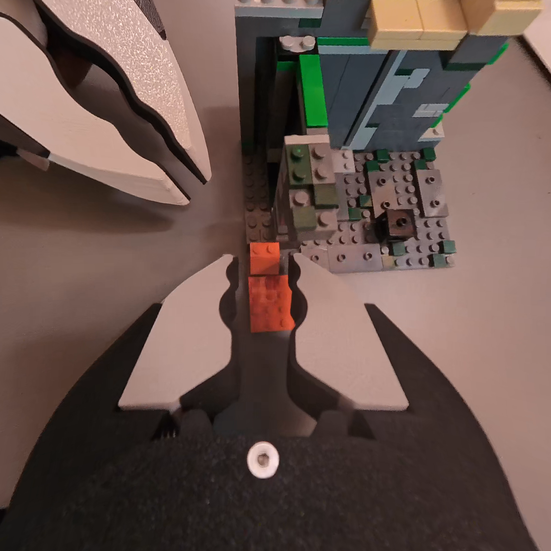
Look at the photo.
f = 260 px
The range from the camera to the studded grey base plate at (391, 198) is 17.2 cm.
Along the camera's viewing axis, the surface at (34, 324) is 14.0 cm out.
The 3D distance between the studded grey base plate at (391, 198) and the grey-green pillar at (306, 181) comes to 10.3 cm.
The z-distance from the camera to the grey-green pillar at (306, 181) is 9.2 cm.
Seen from the camera, the surface at (215, 215) lies at a depth of 16.4 cm.
